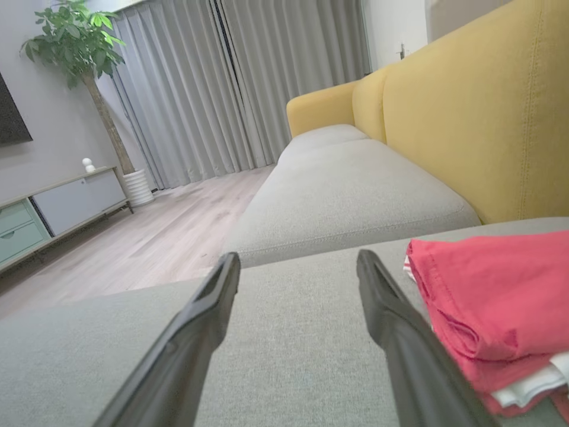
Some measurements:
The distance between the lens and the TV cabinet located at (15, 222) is 186 centimetres.
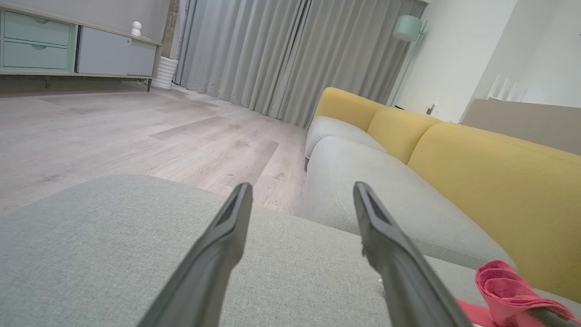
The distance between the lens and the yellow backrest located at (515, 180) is 81 centimetres.
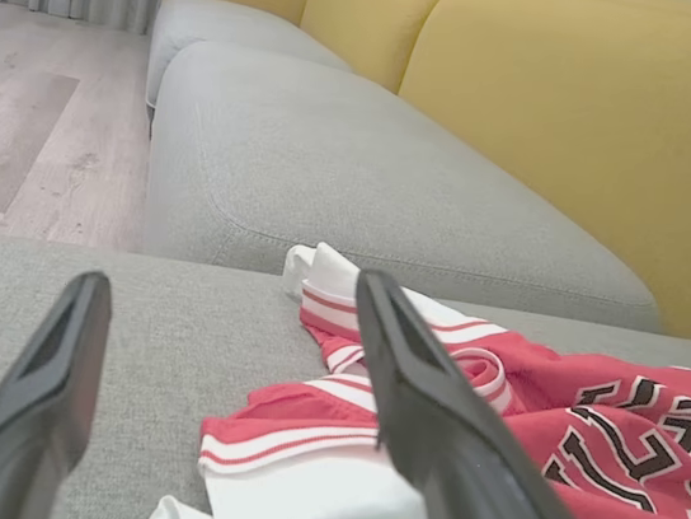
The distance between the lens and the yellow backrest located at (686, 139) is 85 centimetres.
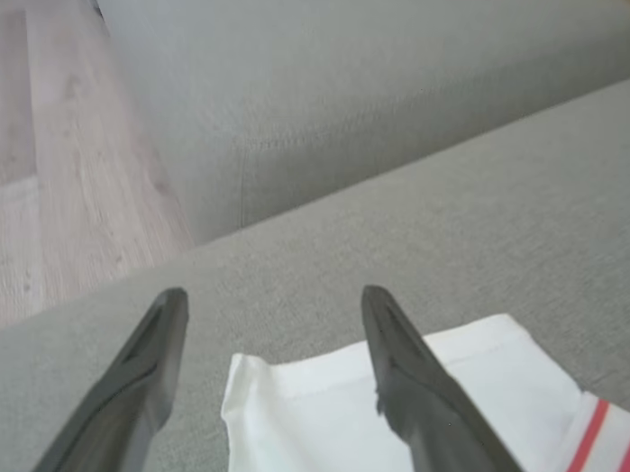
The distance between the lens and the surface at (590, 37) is 51 centimetres.
